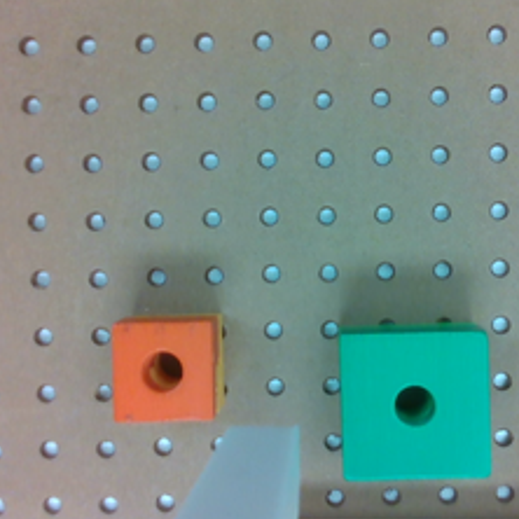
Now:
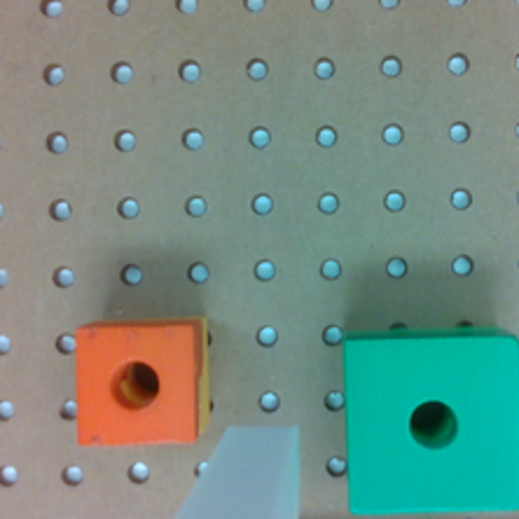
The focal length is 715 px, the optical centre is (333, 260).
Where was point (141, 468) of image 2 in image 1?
[165, 443]
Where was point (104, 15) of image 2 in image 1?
[132, 52]
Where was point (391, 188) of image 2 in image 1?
[381, 202]
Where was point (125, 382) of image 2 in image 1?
[152, 369]
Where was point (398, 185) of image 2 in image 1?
[387, 200]
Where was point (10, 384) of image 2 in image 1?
[52, 371]
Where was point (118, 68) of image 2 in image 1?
[144, 99]
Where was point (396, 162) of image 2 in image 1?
[385, 180]
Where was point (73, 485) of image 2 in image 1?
[107, 457]
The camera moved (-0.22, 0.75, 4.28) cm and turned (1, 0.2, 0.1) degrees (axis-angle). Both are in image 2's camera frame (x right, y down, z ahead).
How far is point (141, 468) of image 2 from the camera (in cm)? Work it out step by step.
Same point in image 1: (165, 443)
Lens distortion: small
With the camera's turn undone = (165, 443) rotated by (-1, -0.2, -0.1) degrees = (162, 457)
Parallax in x = 162 - 141 = 21 px
Pixels from centre = 162 - 333 = -171 px
Depth = (focal length * move right - pixels from centre * move ahead) / parallax = (715 * (-0.22) - (-171) * 4.28) / 21 = (-157.3 - (-731.88)) / 21 = 574.58 / 21 = 27.4 cm
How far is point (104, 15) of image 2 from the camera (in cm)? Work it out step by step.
Same point in image 1: (132, 52)
Lens distortion: small
With the camera's turn undone = (132, 52) rotated by (-1, -0.2, -0.1) degrees = (130, 66)
Parallax in y = 66 - 15 = 51 px
Pixels from centre = 66 - 260 = -194 px
Depth = (focal length * move down - pixels from centre * move ahead) / parallax = (715 * 0.75 - (-194) * 4.28) / 51 = (536.25 - (-830.32)) / 51 = 1366.57 / 51 = 26.8 cm
